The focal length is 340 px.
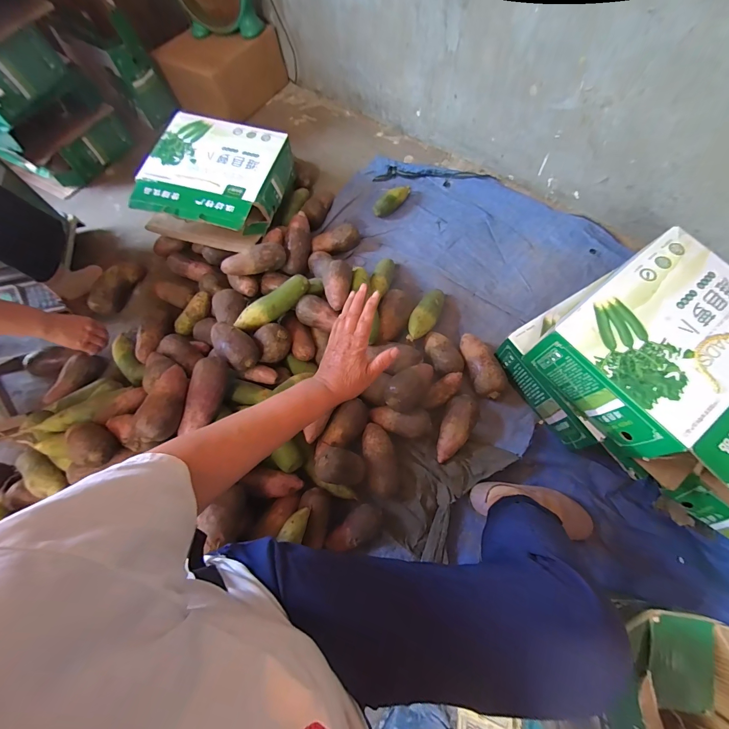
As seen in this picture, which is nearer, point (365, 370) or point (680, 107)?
point (365, 370)

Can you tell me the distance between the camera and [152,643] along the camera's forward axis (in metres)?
0.163

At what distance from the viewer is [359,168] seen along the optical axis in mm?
1147

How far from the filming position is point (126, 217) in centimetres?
115.5

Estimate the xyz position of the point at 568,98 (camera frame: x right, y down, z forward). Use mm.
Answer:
(490, -639, 815)

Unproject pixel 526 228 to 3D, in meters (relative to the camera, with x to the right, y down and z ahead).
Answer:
(0.470, -0.393, 0.983)

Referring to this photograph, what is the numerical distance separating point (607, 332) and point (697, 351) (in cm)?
13.6

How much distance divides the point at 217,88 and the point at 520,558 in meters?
1.512

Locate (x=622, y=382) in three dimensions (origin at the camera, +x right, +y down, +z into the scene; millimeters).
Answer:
(415, 28, 545)

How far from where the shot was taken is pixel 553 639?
297mm

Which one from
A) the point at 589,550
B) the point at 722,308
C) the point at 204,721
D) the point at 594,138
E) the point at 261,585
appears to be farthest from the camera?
the point at 594,138

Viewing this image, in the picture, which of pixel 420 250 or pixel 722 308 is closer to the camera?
pixel 722 308

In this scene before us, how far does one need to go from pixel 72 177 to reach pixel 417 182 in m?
1.173

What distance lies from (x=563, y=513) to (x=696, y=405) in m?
0.292

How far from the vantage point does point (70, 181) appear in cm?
116.5

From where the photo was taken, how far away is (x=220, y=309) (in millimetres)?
840

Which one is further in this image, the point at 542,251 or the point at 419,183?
the point at 419,183

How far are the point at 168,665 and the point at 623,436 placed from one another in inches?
27.38

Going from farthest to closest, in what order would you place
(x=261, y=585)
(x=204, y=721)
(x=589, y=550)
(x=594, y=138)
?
(x=594, y=138)
(x=589, y=550)
(x=261, y=585)
(x=204, y=721)

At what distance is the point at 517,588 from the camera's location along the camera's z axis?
1.070 ft

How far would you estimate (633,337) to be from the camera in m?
0.563

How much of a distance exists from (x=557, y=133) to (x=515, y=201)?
0.179 metres

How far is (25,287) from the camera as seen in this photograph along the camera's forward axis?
3.153 ft
